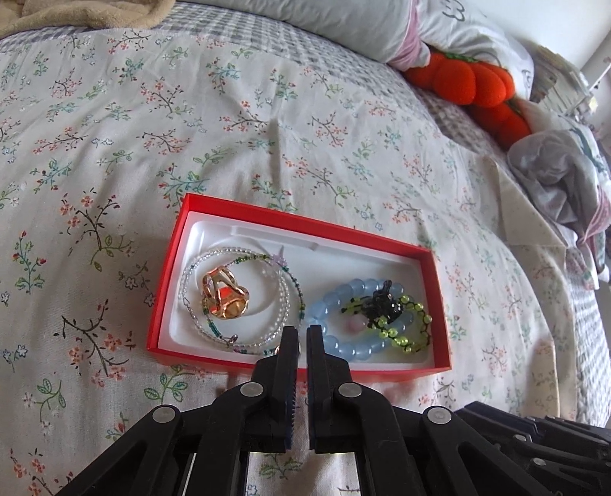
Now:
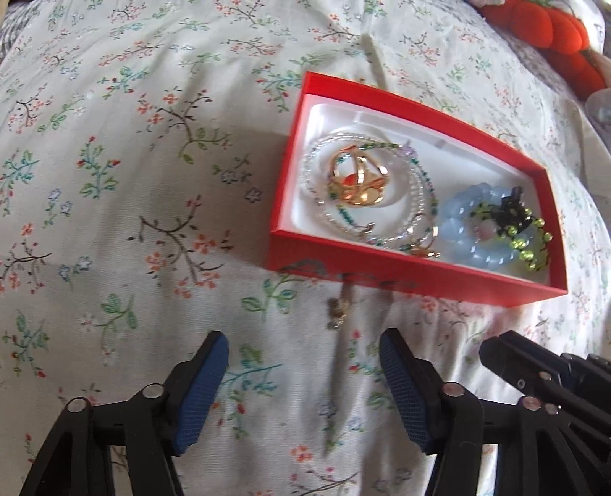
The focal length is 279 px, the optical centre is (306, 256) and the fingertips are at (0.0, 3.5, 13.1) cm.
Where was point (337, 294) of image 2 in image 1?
[224, 384]
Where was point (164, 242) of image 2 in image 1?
[82, 339]
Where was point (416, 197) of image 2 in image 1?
[283, 304]
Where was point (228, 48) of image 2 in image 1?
[141, 144]
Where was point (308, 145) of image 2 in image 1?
[187, 263]
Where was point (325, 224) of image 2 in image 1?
[198, 334]
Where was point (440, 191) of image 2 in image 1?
[308, 295]
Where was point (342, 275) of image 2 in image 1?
[225, 370]
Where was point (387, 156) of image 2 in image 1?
[259, 265]
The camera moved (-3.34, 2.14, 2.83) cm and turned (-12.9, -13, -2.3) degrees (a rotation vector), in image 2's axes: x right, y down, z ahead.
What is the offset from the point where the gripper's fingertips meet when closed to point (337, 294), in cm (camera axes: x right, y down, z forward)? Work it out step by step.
Same point in image 1: (224, 384)
Lens distortion: too large to triangulate
Depth ≈ 15.1 cm
Right of the camera = (x - centre x) × depth / focal length = (337 - 306) × 15.1 / 279 = 1.7 cm
Down from the camera = (y - centre y) × depth / focal length = (294 - 256) × 15.1 / 279 = 2.1 cm
Offset = (right, down, depth) - fingertips = (1.7, 2.1, 15.1) - (0.0, 3.5, 13.1) = (1.7, -1.4, 2.0) cm
Between the fingers? no
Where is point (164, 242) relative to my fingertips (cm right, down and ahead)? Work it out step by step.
Same point in image 1: (82, 339)
Lens distortion: too large to triangulate
Depth ≈ 13.4 cm
Right of the camera ≈ -7.5 cm
Down from the camera ≈ -0.7 cm
Offset = (right, down, depth) - fingertips = (-7.5, -0.7, 13.4) - (0.0, 3.5, 13.1) = (-7.5, -4.2, 0.3) cm
Between the fingers? no
